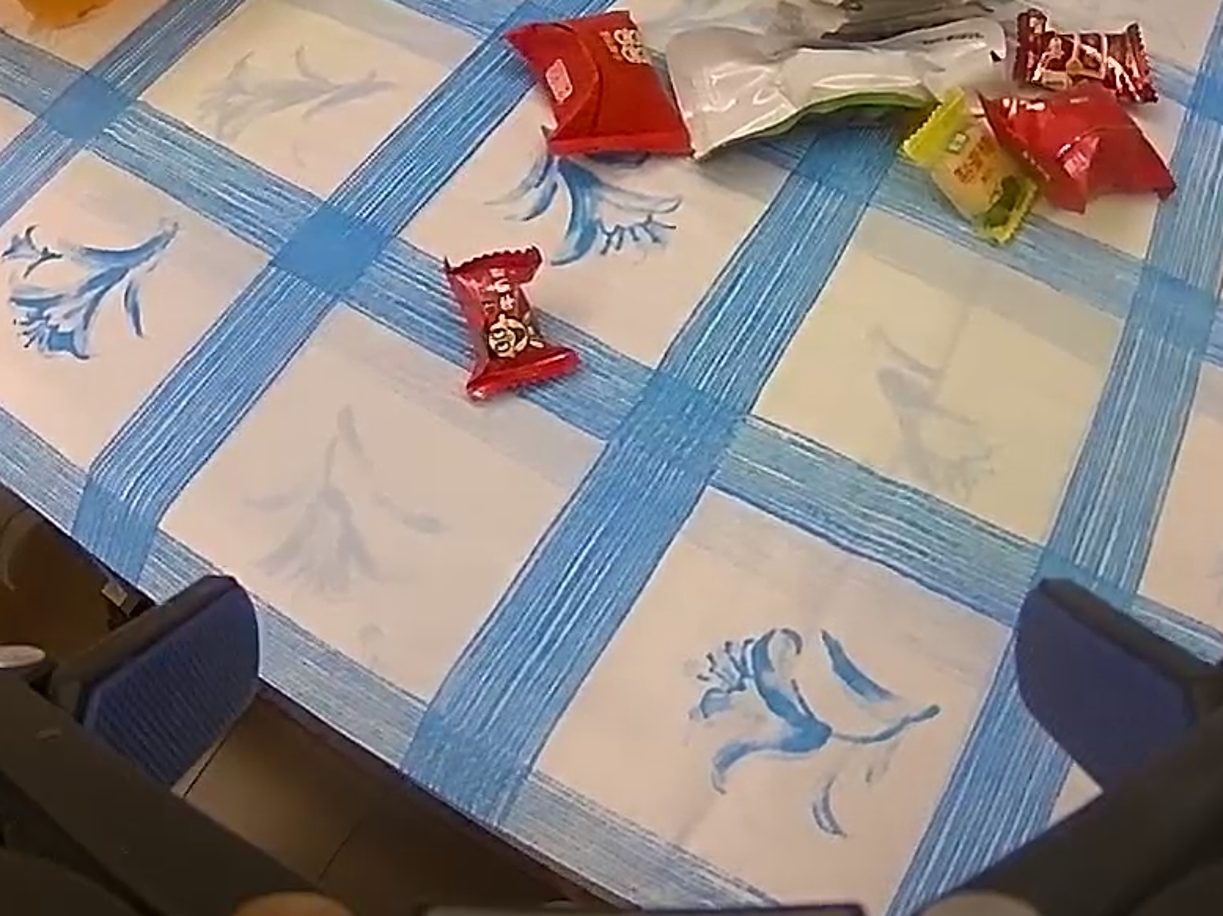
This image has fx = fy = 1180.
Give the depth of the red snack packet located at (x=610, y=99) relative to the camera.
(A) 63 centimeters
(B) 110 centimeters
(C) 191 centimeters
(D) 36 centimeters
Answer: D
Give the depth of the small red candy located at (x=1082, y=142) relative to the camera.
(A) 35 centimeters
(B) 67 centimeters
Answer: A
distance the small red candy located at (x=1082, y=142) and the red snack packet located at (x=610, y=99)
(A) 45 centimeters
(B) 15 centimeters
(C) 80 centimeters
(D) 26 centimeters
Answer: B
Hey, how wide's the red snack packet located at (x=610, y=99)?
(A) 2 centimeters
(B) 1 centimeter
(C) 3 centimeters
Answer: C
